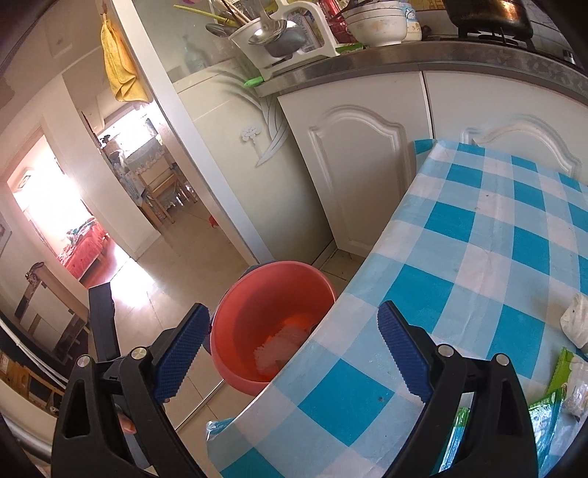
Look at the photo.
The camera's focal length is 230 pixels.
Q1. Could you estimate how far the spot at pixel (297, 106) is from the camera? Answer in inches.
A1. Approx. 21 inches.

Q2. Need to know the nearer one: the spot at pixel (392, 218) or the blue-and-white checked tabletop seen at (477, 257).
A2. The blue-and-white checked tabletop seen at (477, 257).

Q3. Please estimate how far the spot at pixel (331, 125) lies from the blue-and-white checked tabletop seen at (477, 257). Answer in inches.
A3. Approx. 18 inches.

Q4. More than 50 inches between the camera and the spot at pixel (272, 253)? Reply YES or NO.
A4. NO.

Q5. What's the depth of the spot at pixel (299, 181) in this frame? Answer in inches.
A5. Approx. 32 inches.

